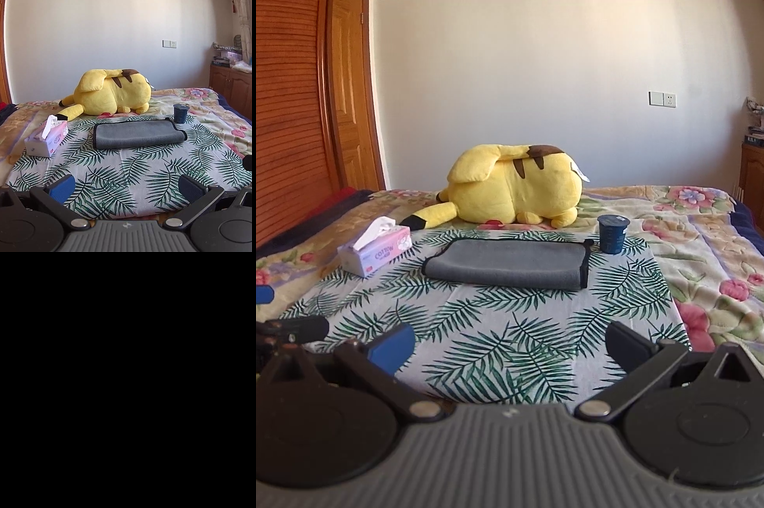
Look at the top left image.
<question>How much distance separates the camera from the grey towel at (138, 134)? Use millimetres. No need to be exact. Format: JSON</question>
<answer>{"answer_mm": 525}</answer>
<question>The tissue box at (47, 140) or the leaf-printed cloth at (126, 177): which one is farther away from the camera? Format: JSON</question>
<answer>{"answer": "tissue box"}</answer>
<question>What's the z-distance of the spot at (230, 118) from the camera? Use millimetres. No need to be exact. Format: JSON</question>
<answer>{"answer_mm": 737}</answer>
<question>Estimate the camera's range to the spot at (146, 224). Use millimetres. No need to be exact. Format: JSON</question>
<answer>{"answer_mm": 57}</answer>
<question>what depth is the spot at (8, 99) at
Use millimetres. No need to be exact. Format: JSON</question>
<answer>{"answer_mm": 1503}</answer>
<question>Between the spot at (201, 78) and the spot at (65, 13), which is further from where the shot was taken? Format: JSON</question>
<answer>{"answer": "spot at (201, 78)"}</answer>
<question>Which is at less depth: the spot at (232, 179) or the spot at (17, 118)? Format: JSON</question>
<answer>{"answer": "spot at (232, 179)"}</answer>
<question>How far do you reckon the spot at (17, 118) is from the spot at (230, 118)? Use millimetres. No need to be exact. Format: JSON</question>
<answer>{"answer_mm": 1116}</answer>
